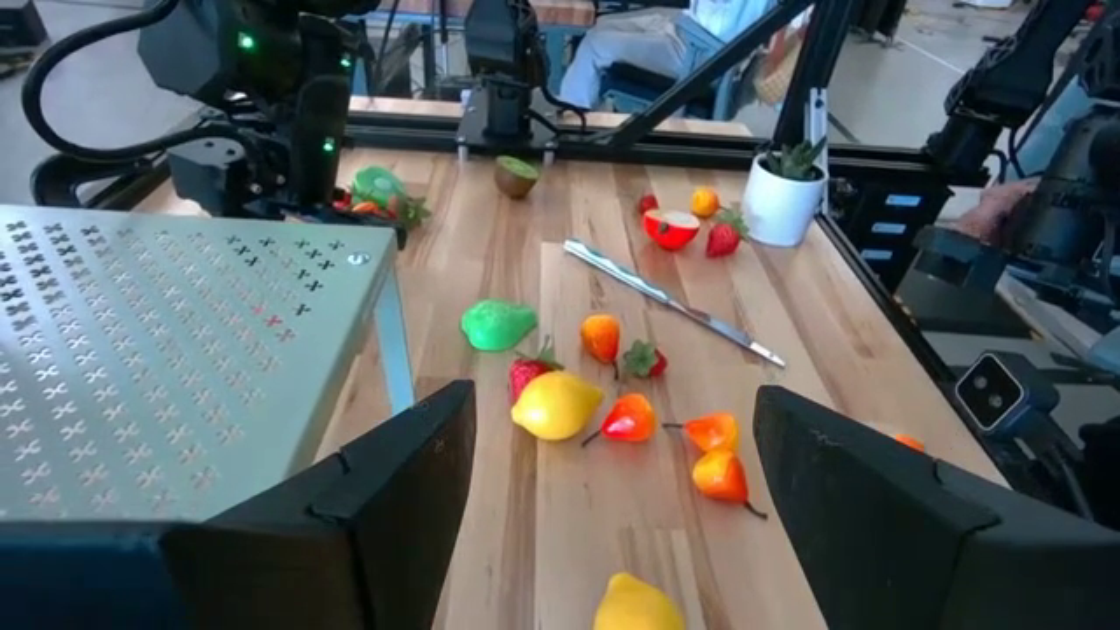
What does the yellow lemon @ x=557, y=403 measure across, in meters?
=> 0.043 meters.
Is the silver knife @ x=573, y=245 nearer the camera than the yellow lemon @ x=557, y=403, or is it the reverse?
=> The yellow lemon.
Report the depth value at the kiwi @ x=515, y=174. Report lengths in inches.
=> 24.1 inches.
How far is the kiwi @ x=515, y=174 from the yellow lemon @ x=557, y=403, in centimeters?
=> 33.4 centimeters.
